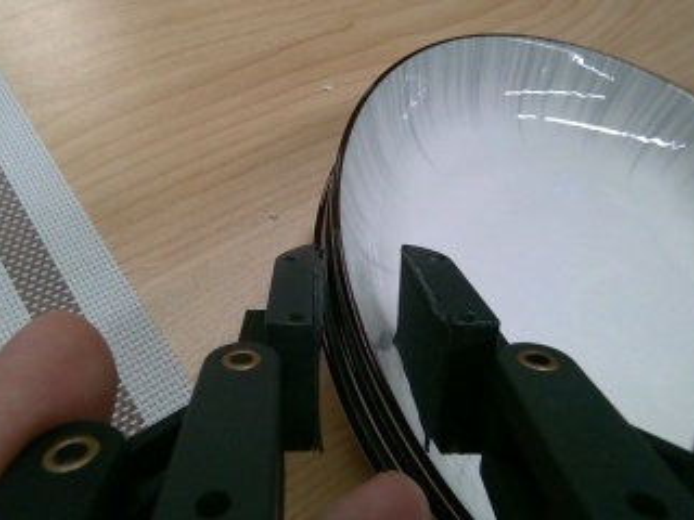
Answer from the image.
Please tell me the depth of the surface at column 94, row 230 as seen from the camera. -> 137 millimeters
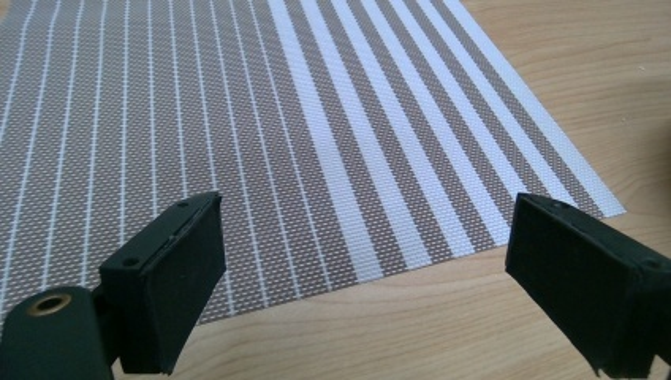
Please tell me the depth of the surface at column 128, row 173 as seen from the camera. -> 154 millimeters
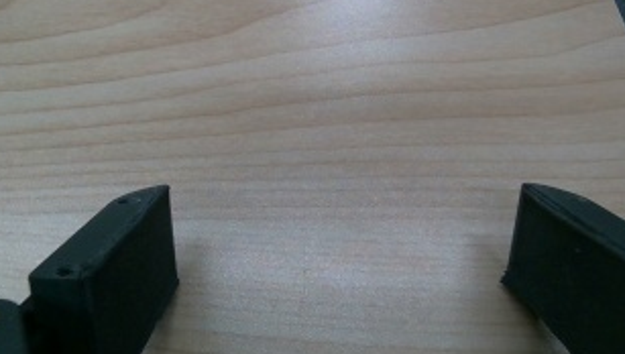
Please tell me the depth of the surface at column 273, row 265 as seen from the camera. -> 105 millimeters
